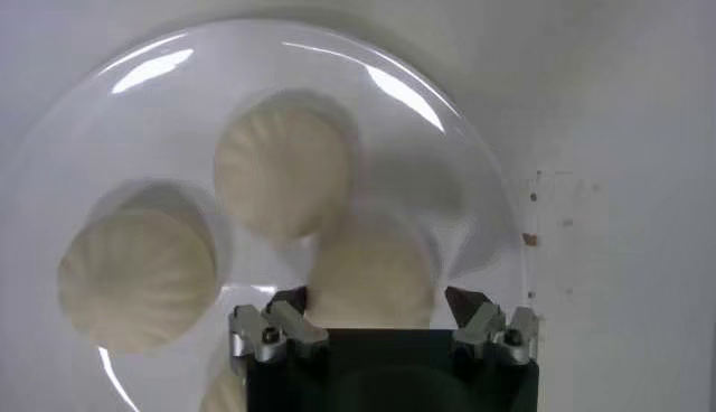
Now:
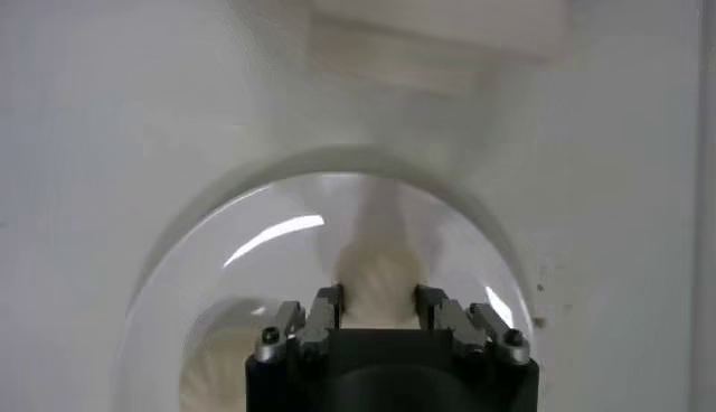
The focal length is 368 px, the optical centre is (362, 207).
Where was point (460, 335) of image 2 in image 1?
on the gripper
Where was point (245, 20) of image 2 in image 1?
out of view
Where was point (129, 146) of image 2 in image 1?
out of view
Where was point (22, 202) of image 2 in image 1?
out of view
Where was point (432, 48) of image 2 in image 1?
out of view
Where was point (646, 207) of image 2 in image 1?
out of view
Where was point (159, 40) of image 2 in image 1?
out of view
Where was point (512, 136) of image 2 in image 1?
out of view
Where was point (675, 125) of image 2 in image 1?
out of view
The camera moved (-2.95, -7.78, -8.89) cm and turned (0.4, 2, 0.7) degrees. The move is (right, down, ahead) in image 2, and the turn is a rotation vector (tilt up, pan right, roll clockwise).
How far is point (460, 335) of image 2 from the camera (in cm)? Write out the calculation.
In image 1: it moves with the camera, so can't triangulate
Depth by eye ≈ 15.6 cm
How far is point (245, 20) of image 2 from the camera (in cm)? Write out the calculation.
In image 1: out of view, so can't triangulate
Depth by eye ≈ 31.1 cm
